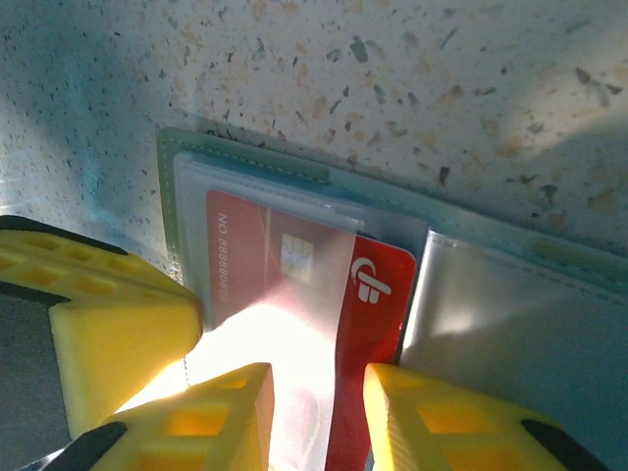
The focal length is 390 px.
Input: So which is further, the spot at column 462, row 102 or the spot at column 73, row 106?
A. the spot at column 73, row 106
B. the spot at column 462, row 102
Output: A.
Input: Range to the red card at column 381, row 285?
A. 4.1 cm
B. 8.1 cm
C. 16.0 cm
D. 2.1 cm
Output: B.
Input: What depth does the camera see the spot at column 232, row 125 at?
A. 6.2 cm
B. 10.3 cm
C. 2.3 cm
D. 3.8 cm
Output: B.
